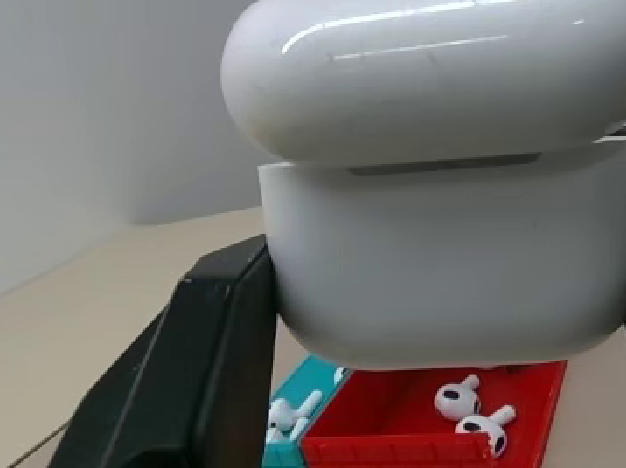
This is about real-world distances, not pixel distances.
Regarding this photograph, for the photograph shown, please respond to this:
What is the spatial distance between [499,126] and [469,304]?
0.078ft

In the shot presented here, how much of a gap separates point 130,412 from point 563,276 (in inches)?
2.02

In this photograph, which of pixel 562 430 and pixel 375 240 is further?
pixel 562 430

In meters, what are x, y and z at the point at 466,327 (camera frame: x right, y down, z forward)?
(0.019, 0.012, 0.086)

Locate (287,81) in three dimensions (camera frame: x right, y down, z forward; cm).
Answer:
(-0.3, -1.6, 7.4)

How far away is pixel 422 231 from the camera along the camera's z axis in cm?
8.4

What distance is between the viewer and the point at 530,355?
87 millimetres

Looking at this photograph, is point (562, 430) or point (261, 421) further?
point (562, 430)

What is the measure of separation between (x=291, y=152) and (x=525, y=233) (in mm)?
30

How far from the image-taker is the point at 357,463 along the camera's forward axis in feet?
0.741

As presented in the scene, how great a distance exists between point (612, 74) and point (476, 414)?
0.678ft

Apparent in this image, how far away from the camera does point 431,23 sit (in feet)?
0.235

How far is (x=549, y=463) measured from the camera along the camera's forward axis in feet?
0.746

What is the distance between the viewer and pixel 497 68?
7.0cm

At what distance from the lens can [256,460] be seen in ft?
0.273

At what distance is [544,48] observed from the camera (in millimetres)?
69

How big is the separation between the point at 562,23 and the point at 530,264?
29 mm

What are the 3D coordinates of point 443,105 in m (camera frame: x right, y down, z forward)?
(0.014, -0.014, 0.073)

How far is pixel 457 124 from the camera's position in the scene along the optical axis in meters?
0.074

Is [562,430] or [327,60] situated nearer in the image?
[327,60]

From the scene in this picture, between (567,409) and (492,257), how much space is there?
0.197 meters
